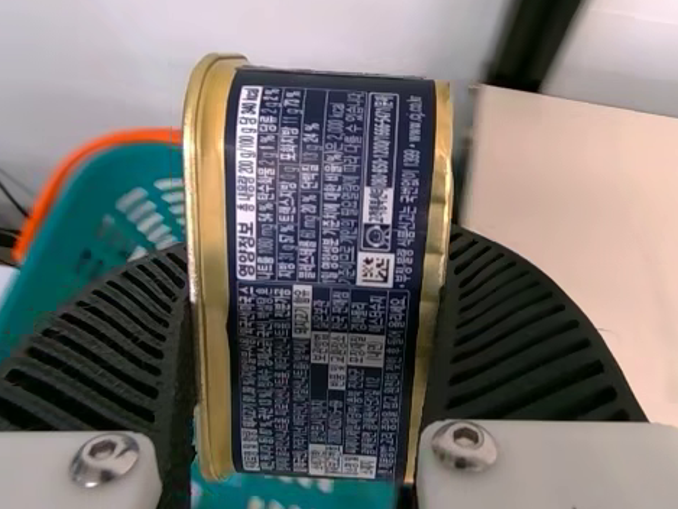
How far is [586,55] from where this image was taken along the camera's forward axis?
1.283 ft

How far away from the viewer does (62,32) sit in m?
0.51

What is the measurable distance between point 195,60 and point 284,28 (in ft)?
0.33

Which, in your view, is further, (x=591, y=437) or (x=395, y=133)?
(x=395, y=133)

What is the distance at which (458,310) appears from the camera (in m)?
0.10

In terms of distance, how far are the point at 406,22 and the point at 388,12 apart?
1.6cm

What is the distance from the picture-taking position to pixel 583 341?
93mm

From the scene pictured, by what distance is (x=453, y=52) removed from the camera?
1.402 ft

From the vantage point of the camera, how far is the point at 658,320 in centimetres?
32.7

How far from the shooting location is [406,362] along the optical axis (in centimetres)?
11.1

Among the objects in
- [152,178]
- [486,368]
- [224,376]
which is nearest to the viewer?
[486,368]

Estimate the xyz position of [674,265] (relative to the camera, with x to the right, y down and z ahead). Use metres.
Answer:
(0.208, 0.007, 0.341)

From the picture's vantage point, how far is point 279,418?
117mm

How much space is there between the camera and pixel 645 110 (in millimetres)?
420

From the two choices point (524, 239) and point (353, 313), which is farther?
point (524, 239)

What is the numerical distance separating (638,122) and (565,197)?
0.286 feet

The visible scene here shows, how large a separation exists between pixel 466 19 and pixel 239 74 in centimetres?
34.1

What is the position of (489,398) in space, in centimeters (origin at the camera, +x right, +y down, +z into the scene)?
(2.2, 2.1, 8.3)

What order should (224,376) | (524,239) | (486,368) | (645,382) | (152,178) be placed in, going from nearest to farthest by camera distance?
(486,368)
(224,376)
(645,382)
(524,239)
(152,178)

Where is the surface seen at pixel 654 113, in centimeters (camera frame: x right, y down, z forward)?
(24.4, -10.9, 42.2)

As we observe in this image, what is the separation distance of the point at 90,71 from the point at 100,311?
1.727ft

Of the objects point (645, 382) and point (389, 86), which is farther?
point (645, 382)

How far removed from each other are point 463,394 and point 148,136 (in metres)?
0.41
